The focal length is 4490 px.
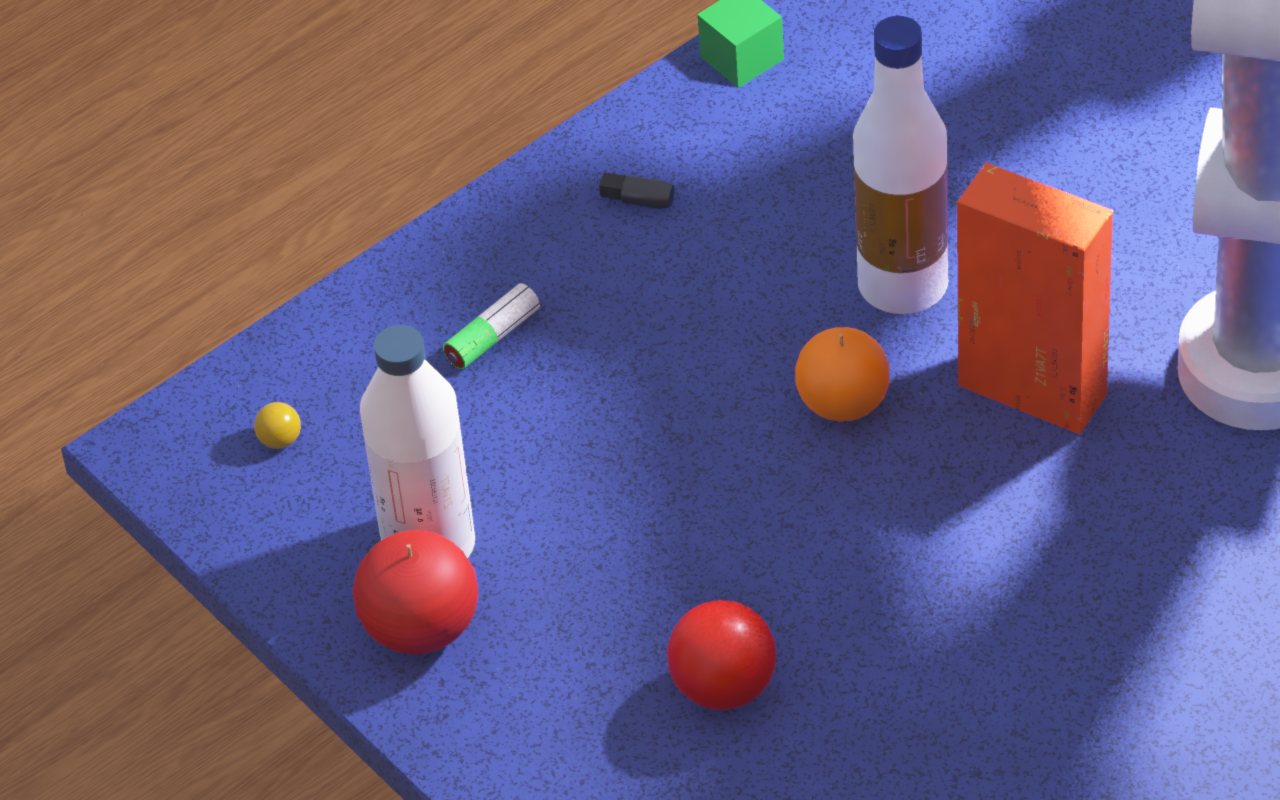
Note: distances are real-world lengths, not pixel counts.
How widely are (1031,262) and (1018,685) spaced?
262 mm

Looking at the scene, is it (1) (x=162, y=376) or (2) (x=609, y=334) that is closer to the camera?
(2) (x=609, y=334)

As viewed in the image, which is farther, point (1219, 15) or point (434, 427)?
point (434, 427)

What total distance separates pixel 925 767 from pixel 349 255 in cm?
153.8

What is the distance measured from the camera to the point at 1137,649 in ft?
9.075

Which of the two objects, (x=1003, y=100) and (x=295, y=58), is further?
(x=295, y=58)

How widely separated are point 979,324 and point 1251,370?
176 millimetres

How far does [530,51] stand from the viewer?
14.130 feet

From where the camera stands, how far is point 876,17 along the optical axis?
313.7cm

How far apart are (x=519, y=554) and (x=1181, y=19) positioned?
64.2 cm

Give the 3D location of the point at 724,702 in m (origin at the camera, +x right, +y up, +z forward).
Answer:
(0.051, -0.183, 2.722)

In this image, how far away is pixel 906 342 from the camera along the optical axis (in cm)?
294.0

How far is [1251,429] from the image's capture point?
9.415 ft

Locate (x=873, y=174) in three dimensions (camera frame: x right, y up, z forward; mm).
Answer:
(149, 144, 2864)

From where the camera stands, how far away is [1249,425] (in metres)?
2.867

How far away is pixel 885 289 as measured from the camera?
2942 millimetres

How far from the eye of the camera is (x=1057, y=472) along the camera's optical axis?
9.388 ft
